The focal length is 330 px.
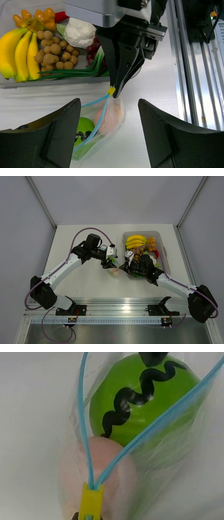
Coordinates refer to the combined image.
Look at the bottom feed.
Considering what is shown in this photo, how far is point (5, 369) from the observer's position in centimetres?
38.1

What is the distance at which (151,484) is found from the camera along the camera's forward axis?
313 mm

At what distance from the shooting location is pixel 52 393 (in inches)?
14.39

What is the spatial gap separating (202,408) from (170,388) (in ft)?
0.49

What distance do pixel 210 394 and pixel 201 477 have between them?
0.319 feet

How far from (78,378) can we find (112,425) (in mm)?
169

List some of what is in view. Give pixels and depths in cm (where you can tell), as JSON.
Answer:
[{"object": "yellow slider", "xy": [88, 502], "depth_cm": 12.1}, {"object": "zipper", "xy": [80, 407]}]

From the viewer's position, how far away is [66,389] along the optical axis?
368 millimetres

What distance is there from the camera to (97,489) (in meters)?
0.12

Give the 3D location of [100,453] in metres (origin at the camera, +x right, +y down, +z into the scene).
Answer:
(-0.007, 0.010, 0.187)

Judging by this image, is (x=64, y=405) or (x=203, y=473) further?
(x=64, y=405)

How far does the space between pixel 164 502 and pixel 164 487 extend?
1.5 cm

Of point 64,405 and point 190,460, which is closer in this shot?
point 190,460

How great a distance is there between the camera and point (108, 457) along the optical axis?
186 millimetres

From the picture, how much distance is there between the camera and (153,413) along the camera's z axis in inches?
8.39

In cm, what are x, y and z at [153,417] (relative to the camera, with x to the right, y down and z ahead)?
(2.6, -1.1, 21.3)

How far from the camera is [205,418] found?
35.1cm

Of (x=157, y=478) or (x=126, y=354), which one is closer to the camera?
(x=157, y=478)
